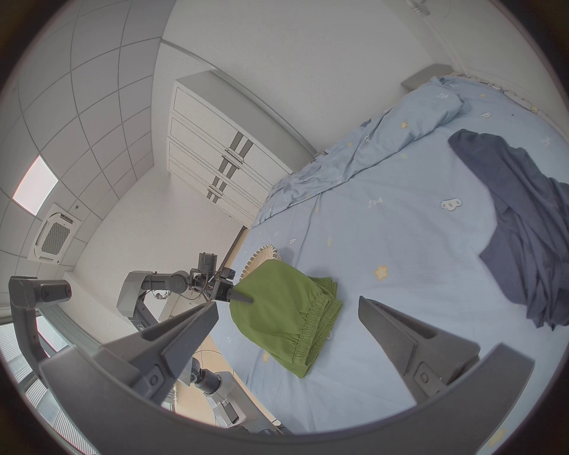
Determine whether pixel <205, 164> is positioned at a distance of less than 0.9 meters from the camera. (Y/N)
N
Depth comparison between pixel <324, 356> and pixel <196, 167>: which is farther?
pixel <196, 167>
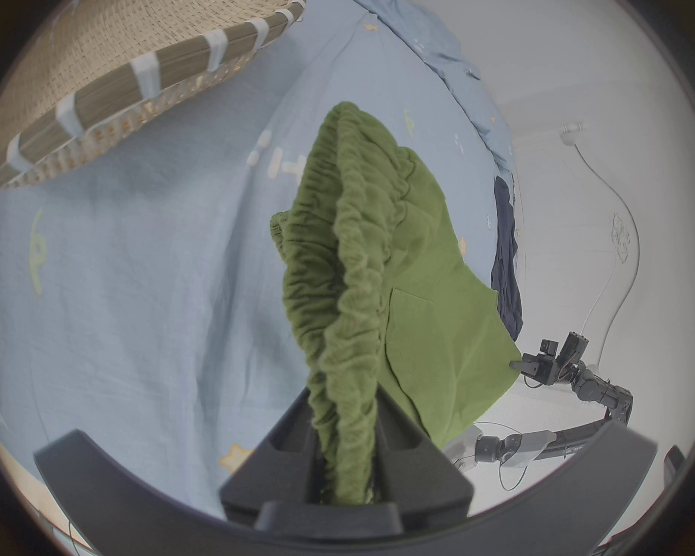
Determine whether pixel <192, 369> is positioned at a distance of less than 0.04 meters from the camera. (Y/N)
N
